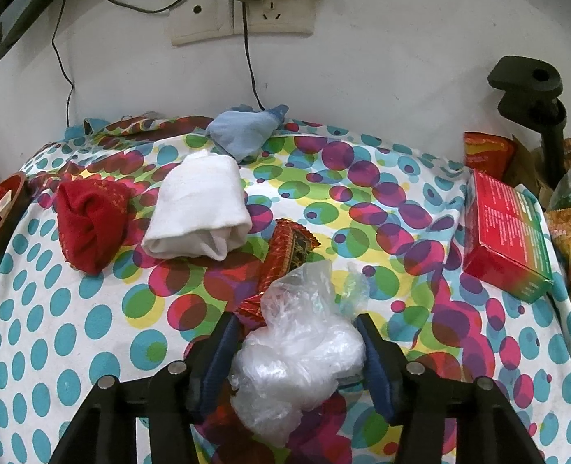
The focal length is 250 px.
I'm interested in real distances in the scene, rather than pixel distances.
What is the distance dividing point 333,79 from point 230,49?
0.12 metres

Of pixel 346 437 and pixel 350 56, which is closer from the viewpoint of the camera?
pixel 346 437

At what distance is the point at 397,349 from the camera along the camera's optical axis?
7.8cm

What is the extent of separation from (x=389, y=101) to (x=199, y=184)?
0.732 feet

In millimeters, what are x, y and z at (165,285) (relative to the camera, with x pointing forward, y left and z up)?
(142, 74, -32)

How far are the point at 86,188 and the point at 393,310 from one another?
8.10 inches

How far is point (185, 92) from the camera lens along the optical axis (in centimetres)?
28.2

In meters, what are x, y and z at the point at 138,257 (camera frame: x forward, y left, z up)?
(0.157, 0.105, -0.016)

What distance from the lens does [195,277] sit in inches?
5.75

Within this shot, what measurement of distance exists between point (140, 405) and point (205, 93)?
328 millimetres

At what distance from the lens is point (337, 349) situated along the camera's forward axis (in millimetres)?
85

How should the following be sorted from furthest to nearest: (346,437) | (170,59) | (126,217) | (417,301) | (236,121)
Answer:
(170,59), (236,121), (126,217), (417,301), (346,437)

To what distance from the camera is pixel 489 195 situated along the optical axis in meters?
0.16

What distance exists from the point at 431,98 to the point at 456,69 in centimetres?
4.8

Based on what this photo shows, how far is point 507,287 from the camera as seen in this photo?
12.5 cm

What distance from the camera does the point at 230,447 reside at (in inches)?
3.16

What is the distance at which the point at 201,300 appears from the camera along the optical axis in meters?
0.14

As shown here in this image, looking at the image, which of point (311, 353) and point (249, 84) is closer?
point (311, 353)

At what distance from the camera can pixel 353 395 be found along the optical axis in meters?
0.09

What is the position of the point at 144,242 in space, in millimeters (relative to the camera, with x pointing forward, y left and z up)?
(134, 84, -5)

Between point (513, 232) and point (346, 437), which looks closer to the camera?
point (346, 437)

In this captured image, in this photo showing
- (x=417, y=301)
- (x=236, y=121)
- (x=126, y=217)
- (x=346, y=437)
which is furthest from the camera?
(x=236, y=121)

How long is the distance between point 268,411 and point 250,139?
7.97 inches
